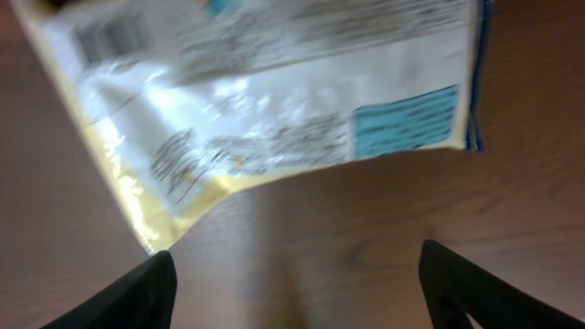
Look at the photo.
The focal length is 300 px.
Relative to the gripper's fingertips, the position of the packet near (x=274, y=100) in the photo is higher.
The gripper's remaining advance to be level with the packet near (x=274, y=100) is 11 centimetres.
